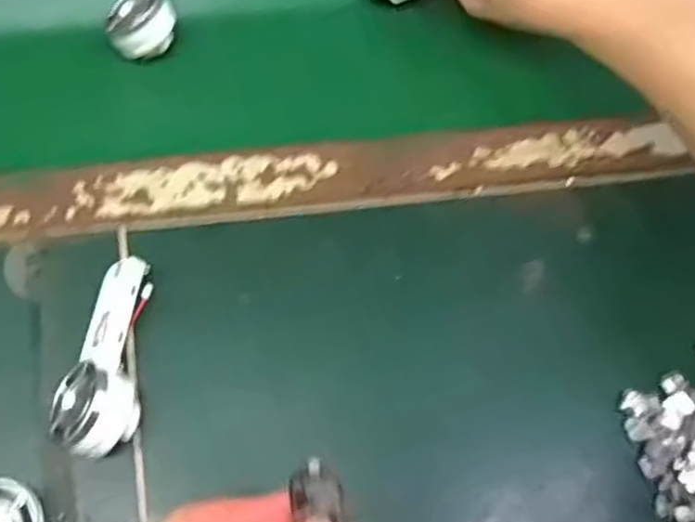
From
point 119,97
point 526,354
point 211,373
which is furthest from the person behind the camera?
point 119,97

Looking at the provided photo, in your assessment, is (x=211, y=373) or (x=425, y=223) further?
(x=425, y=223)

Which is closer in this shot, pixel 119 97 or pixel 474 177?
pixel 474 177

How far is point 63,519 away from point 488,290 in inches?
9.49

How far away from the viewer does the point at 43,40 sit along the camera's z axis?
1.491ft

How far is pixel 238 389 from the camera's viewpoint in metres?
0.34

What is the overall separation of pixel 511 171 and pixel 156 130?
10.01 inches

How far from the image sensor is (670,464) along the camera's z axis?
36.4 cm

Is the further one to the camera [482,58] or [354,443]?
[482,58]

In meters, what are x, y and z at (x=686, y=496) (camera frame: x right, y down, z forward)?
(0.152, 0.108, 0.356)

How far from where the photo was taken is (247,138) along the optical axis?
534 millimetres

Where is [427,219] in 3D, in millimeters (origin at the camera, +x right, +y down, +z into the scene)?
(40, -23, 392)

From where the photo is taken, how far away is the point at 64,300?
1.111 feet

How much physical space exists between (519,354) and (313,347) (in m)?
0.10

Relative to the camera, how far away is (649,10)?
14.32 inches

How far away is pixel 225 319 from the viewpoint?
1.154 feet

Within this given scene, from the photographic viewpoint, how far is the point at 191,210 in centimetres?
37.0

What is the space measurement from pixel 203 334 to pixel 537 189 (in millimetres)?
205

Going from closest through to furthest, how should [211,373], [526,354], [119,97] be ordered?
[211,373], [526,354], [119,97]

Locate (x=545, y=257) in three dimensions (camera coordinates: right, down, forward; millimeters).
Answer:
(102, -2, 397)

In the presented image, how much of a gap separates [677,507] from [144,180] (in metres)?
0.31

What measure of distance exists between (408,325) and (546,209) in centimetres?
10.5

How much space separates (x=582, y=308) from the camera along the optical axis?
1.282 ft
